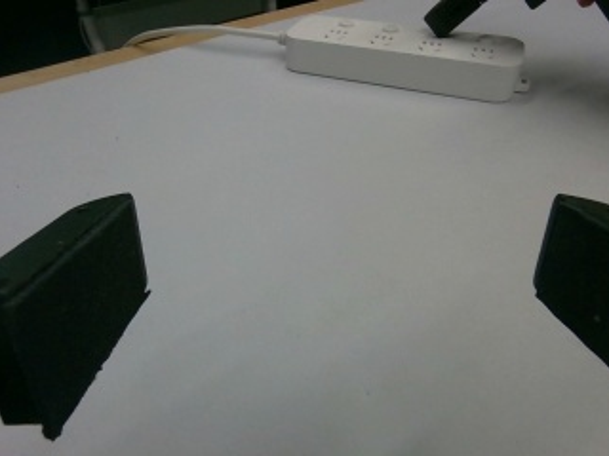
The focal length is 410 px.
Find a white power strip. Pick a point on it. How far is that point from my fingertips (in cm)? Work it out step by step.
Where the fingertips would meet: pixel (347, 235), depth ≈ 11.2 cm
White power strip: pixel (463, 65), depth ≈ 33.0 cm
Ahead = object depth - fingertip depth = 33.0 - 11.2 = 21.8 cm
Right of the fingertips ≈ 11.3 cm
Down from the fingertips ≈ -13.3 cm
Straight-line distance = sqrt(ahead^2 + right^2 + down^2) = sqrt(21.8^2 + 11.3^2 + (-13.3)^2) = 27.9 cm
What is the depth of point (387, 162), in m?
0.282
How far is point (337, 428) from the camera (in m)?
0.156
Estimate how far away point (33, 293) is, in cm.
6.0
